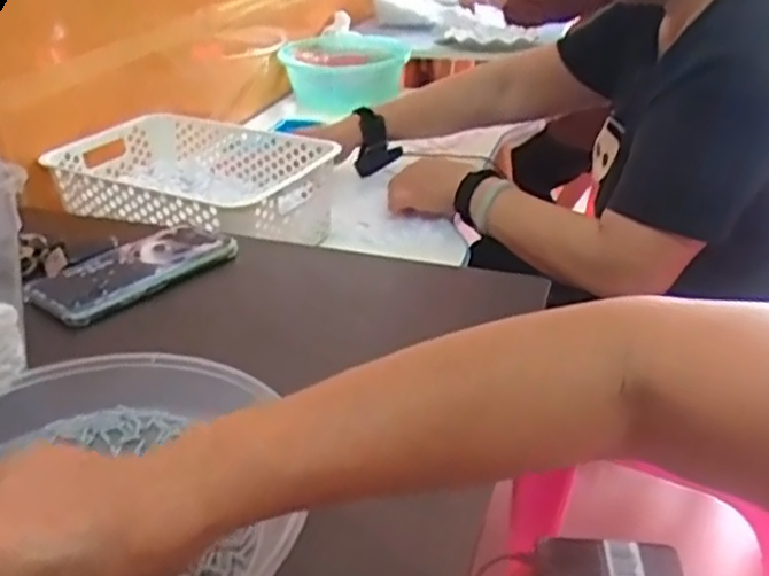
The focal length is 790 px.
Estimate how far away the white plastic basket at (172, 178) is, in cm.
92.5
